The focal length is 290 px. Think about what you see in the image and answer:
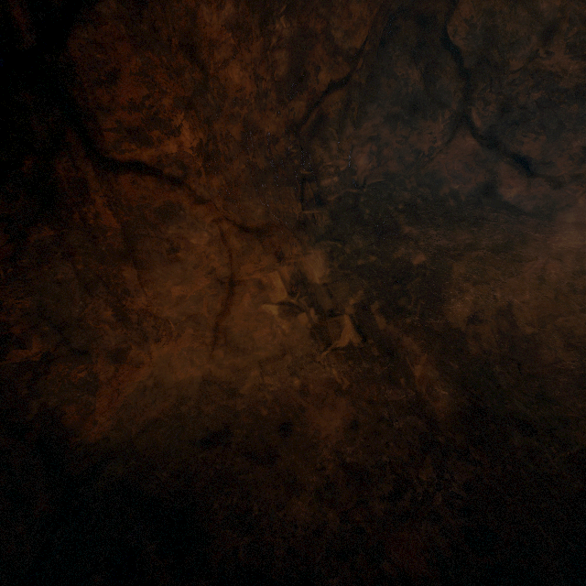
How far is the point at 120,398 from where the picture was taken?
228 centimetres

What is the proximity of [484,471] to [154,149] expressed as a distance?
3330 mm

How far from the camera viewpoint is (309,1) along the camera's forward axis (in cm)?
325

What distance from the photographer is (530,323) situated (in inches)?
125

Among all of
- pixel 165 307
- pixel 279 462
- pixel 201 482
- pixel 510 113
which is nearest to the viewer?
pixel 201 482

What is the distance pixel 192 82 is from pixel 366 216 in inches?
146

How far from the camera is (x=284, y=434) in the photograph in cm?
239

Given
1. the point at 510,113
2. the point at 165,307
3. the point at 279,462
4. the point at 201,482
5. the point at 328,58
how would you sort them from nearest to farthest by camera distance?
the point at 201,482 → the point at 279,462 → the point at 165,307 → the point at 328,58 → the point at 510,113

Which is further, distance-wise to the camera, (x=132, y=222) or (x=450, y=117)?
(x=450, y=117)

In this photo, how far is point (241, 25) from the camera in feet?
8.91

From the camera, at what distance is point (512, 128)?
17.8ft

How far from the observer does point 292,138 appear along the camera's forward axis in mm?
4223

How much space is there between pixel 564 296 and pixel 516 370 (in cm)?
152

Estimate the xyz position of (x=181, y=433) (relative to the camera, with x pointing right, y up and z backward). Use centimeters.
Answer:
(-92, -116, -241)

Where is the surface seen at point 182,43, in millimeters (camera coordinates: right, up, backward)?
(-855, 1934, -2271)

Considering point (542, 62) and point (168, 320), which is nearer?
point (168, 320)

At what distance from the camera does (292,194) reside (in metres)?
4.20

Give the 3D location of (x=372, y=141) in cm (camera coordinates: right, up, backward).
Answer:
(171, 327, -633)

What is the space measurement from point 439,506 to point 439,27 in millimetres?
6695

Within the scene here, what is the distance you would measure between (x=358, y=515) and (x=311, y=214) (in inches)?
147

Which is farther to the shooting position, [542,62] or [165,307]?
[542,62]

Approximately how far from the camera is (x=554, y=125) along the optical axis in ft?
16.5

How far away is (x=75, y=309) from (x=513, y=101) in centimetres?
717
